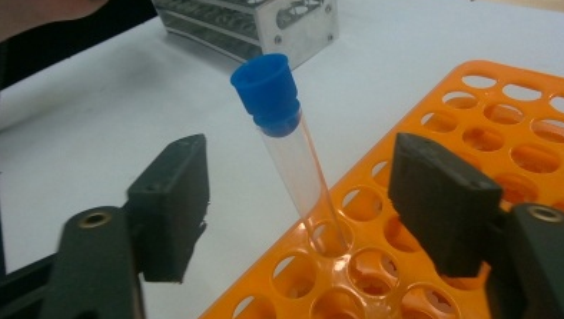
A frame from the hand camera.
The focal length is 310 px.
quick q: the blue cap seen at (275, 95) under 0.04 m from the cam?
No
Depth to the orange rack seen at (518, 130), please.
Around 0.15 m
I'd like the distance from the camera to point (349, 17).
Around 0.37 m
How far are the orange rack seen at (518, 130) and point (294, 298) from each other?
Around 0.13 m
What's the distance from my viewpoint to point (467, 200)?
Around 0.07 m
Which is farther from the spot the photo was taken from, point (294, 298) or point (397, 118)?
Point (397, 118)
